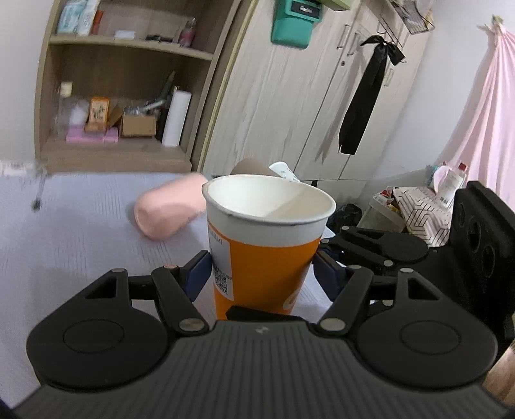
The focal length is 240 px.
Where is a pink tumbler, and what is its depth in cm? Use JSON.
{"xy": [165, 208], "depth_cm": 26.2}
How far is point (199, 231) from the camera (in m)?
0.319
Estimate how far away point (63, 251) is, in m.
0.194
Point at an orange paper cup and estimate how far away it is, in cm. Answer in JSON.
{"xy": [265, 223], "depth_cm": 11.1}
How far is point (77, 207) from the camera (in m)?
0.256
